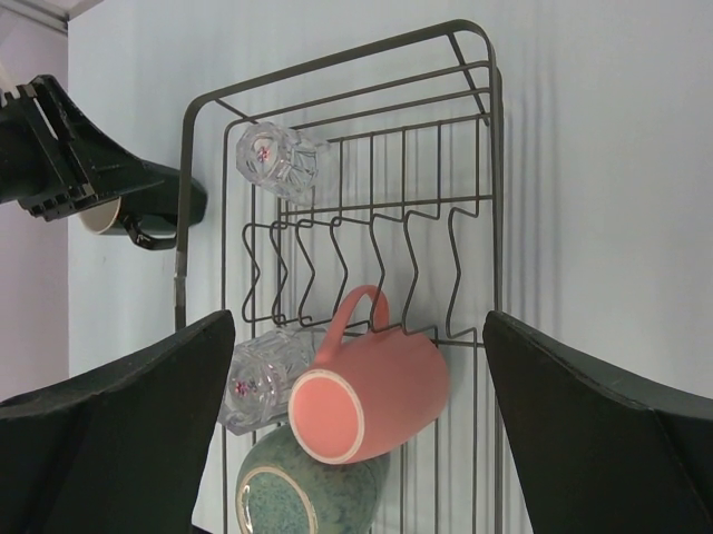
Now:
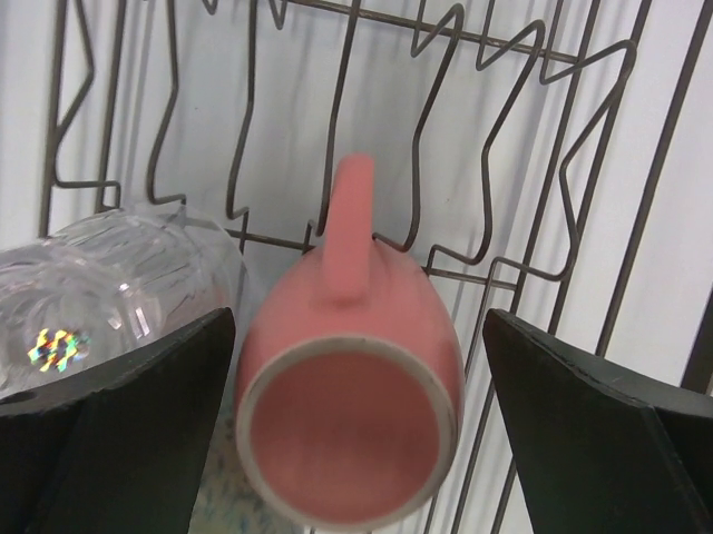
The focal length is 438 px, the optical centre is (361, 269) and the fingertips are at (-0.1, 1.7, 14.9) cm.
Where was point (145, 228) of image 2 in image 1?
[280, 337]
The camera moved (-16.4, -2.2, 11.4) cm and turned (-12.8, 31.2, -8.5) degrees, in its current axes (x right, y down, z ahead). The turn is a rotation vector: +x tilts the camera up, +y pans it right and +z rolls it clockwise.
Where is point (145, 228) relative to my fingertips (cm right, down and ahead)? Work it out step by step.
Match in image 1: (280, 337)
Lens distortion: small
Corrected for the turn = (280, 337) rotated by (12.8, -31.2, 8.5) degrees = (-32, 203)
Parallax in x = -32 − 145 = -177 px
Pixels from centre = -32 − 361 = -393 px
Depth = (focal length × move right − pixels from centre × move ahead) ÷ parallax = (438 × (-16.4) − (-393) × 11.4) ÷ (-177) = (-7183.2 − (-4480.2)) ÷ (-177) = -2703 ÷ (-177) = 15.3 cm
Right of the camera = (x − centre x) × depth ÷ focal length = (145 − 361) × 15.3 ÷ 438 = -7.5 cm
Down from the camera = (y − centre y) × depth ÷ focal length = (228 − 269) × 15.3 ÷ 438 = -1.4 cm
Offset = (right, down, depth) − fingertips = (-7.5, -1.4, 15.3) − (-0.1, 1.7, 14.9) = (-7.4, -3.1, 0.4) cm
If I closed now, would that point be between the fingertips? no
